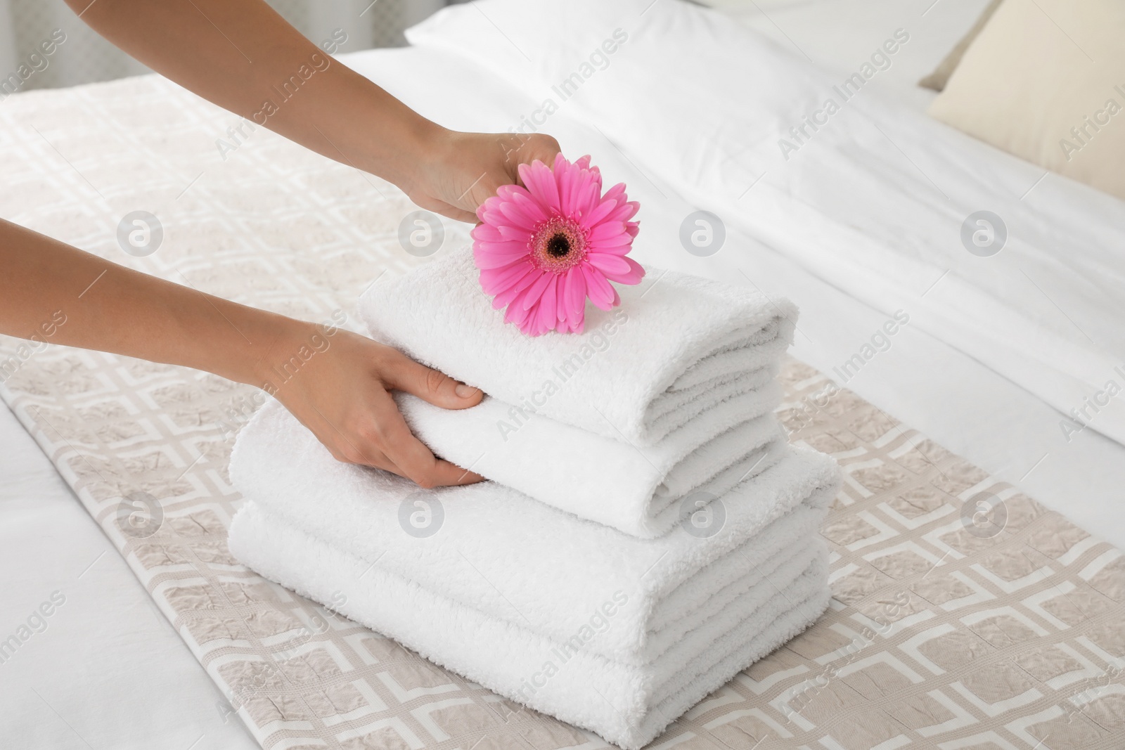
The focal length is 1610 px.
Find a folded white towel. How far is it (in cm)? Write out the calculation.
Location: (532, 538)
Opposite edges: (235, 483), (807, 538)
Size in the image = √((807 - 235)² + (538 - 483)²) = 575 px
Real size ≈ 37.5 cm
Depth = focal length × real size / size in the image = 1610 × 37.5 / 575 = 105.0 cm
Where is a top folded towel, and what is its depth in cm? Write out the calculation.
Location: (596, 363)
Opposite edges: (370, 330), (772, 360)
Size in the image = √((772 - 370)² + (360 - 330)²) = 403 px
Real size ≈ 25.9 cm
Depth = focal length × real size / size in the image = 1610 × 25.9 / 403 = 103.5 cm
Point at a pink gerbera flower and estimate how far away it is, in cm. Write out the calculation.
Location: (556, 247)
Opposite edges: (511, 320), (596, 168)
Size in the image = √((596 - 511)² + (320 - 168)²) = 174 px
Real size ≈ 11.3 cm
Depth = focal length × real size / size in the image = 1610 × 11.3 / 174 = 104.6 cm
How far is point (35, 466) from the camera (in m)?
1.28
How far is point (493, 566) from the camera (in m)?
1.03
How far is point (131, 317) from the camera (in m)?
1.09
